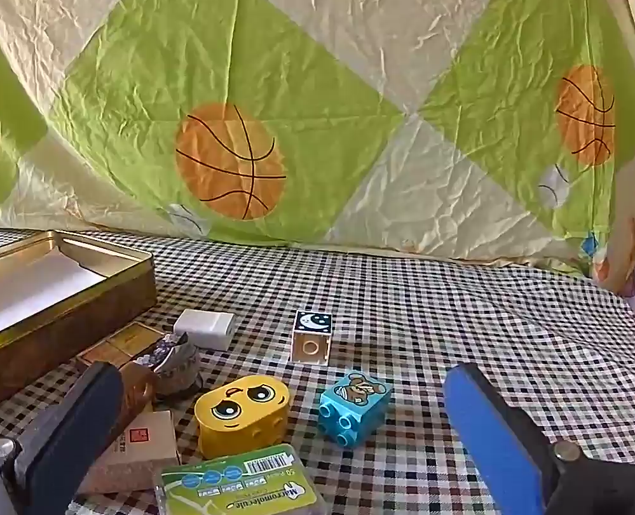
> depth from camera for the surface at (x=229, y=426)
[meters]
0.198 meters
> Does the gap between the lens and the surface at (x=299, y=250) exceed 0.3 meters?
Yes
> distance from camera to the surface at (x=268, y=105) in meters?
0.479 meters
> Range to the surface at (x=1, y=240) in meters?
0.503 meters
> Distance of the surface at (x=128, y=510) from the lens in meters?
0.157 meters
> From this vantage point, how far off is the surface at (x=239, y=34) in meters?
0.446 meters
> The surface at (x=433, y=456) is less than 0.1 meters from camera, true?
No
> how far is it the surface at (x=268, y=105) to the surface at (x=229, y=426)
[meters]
0.406 meters
